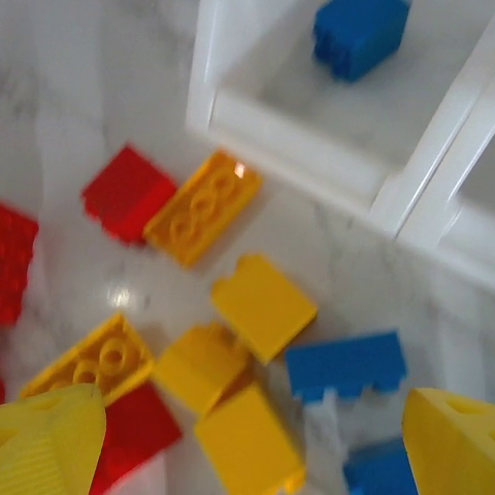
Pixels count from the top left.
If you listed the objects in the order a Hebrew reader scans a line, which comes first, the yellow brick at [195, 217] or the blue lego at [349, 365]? the blue lego
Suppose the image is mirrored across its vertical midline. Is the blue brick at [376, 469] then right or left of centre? left
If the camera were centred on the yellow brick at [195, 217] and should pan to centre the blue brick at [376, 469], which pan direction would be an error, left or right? left
